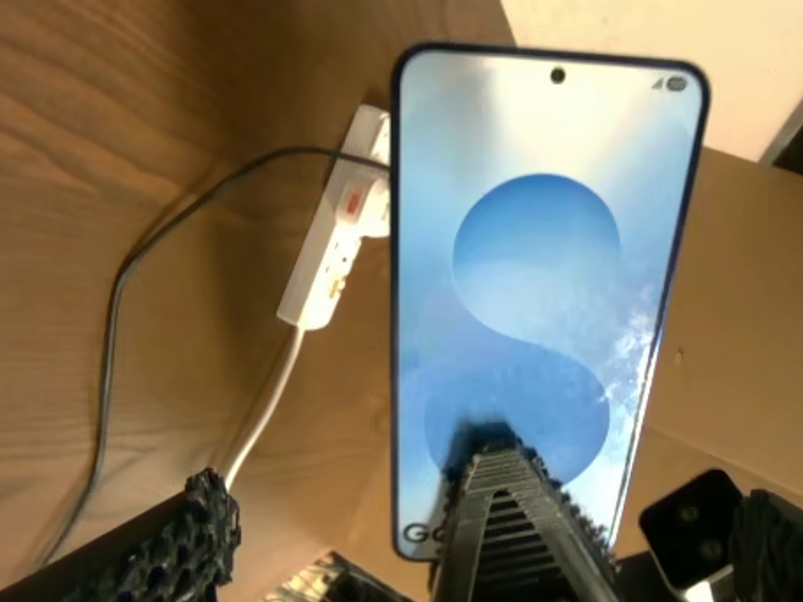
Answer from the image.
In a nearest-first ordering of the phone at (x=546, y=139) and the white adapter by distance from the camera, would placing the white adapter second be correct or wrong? Correct
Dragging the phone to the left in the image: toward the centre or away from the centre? Toward the centre
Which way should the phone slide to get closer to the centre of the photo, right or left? Left
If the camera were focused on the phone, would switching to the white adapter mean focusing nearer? No
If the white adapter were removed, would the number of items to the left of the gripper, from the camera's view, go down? Yes
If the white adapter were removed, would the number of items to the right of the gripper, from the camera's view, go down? No
